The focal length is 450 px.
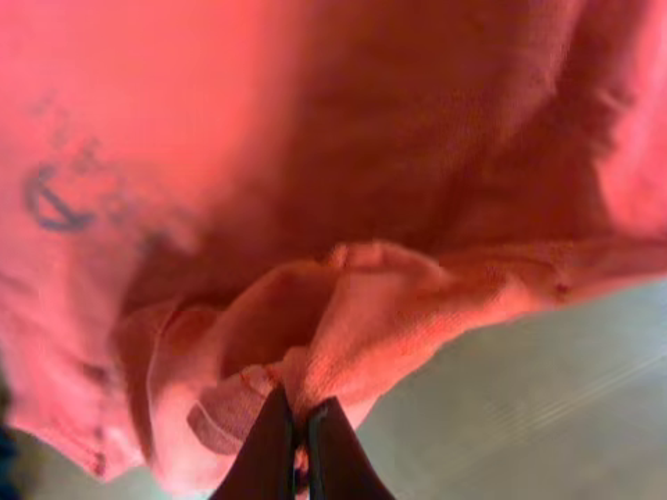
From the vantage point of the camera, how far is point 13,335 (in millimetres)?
242

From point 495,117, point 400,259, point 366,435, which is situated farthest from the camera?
point 366,435

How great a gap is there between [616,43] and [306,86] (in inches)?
5.38

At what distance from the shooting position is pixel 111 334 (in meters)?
0.238

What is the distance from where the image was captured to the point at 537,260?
21.4cm

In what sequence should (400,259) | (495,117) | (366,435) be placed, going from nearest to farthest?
(400,259) < (495,117) < (366,435)

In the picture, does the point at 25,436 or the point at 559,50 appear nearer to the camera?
the point at 559,50

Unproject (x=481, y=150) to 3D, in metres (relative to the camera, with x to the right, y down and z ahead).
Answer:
(0.070, -0.047, 0.217)

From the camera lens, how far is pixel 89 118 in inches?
8.74

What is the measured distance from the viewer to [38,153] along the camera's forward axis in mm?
226

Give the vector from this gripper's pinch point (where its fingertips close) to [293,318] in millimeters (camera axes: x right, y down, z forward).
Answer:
(-11, -4, 100)

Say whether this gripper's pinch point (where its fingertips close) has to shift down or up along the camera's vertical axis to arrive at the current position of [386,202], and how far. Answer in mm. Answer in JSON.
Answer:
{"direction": "up", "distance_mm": 57}

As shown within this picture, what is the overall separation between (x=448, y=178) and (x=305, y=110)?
0.251 ft

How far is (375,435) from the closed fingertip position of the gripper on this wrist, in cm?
16.9

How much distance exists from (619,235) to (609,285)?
0.079 ft

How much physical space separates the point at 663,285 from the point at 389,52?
0.174 m

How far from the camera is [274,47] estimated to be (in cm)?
21.3

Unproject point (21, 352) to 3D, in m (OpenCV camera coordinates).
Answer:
(-0.176, 0.058, 0.243)

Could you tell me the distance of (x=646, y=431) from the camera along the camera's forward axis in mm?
241

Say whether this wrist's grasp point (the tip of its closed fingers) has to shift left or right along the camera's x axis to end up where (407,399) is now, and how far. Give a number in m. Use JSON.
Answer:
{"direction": "right", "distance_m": 0.046}

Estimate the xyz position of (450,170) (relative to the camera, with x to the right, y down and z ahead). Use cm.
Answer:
(5.6, -3.8, 22.0)

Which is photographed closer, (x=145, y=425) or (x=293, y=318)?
(x=293, y=318)

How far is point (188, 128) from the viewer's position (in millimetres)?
221

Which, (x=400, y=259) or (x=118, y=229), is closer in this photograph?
(x=400, y=259)

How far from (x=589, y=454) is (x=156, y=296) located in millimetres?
246

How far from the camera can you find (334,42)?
0.695 feet

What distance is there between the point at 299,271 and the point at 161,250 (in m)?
0.079
